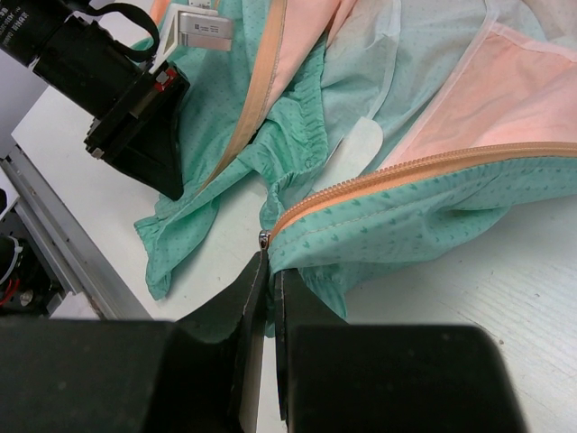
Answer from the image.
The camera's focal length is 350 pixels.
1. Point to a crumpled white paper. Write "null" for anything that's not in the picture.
null
